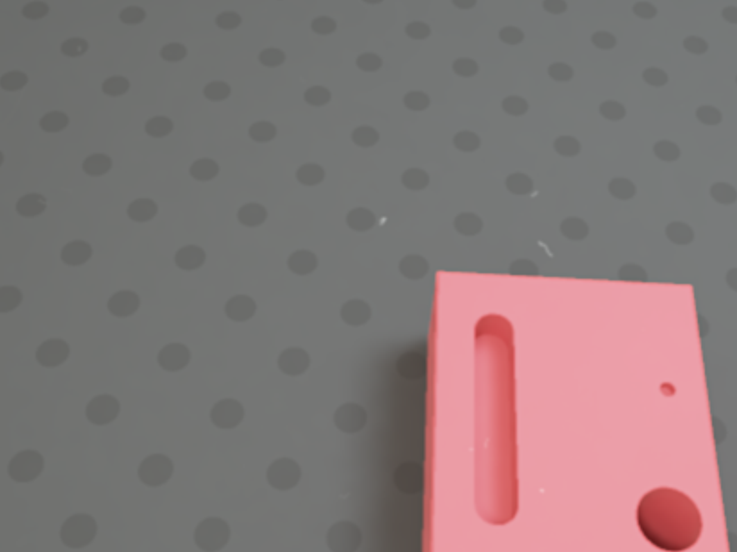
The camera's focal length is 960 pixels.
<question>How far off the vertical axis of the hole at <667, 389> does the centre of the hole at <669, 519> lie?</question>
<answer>about 37 mm</answer>
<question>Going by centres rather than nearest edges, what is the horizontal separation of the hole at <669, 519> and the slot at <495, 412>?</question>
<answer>about 51 mm</answer>
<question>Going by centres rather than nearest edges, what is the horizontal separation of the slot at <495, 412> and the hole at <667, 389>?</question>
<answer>about 48 mm</answer>
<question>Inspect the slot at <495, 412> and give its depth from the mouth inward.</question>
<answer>about 12 mm</answer>
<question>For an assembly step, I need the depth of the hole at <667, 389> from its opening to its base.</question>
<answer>about 3 mm</answer>
